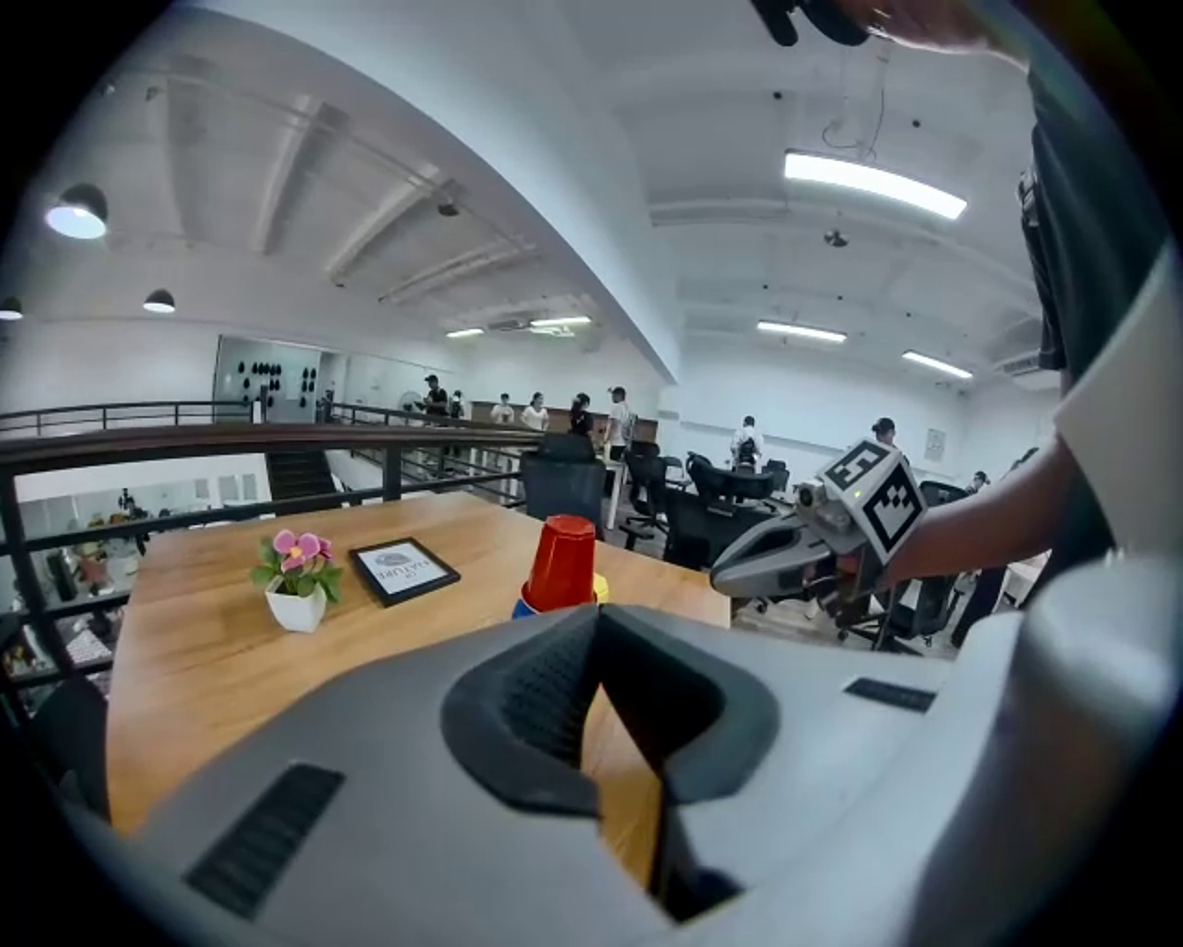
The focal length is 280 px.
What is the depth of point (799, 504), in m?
0.239
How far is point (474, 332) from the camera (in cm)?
523.4
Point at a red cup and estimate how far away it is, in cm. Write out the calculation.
Pixel: (561, 579)
Edges: (535, 563), (594, 563)
Size in the image = 594 - 535 = 59 px
Real size ≈ 5.0 cm
Depth = focal length * real size / size in the image = 280 * 5.0 / 59 = 23.7 cm
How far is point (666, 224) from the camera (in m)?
2.289
